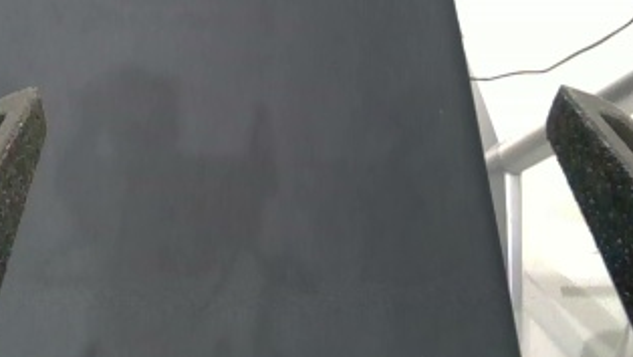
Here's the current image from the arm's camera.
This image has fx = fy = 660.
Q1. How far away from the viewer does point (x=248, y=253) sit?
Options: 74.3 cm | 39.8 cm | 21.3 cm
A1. 39.8 cm

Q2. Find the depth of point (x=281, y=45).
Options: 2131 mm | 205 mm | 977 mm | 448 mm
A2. 448 mm

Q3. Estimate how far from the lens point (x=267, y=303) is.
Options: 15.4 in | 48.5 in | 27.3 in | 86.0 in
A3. 15.4 in

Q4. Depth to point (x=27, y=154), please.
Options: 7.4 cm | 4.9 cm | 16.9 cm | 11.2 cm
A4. 11.2 cm

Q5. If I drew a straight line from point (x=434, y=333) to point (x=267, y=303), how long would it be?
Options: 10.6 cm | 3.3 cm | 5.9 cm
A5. 10.6 cm

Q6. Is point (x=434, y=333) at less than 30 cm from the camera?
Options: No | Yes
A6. No

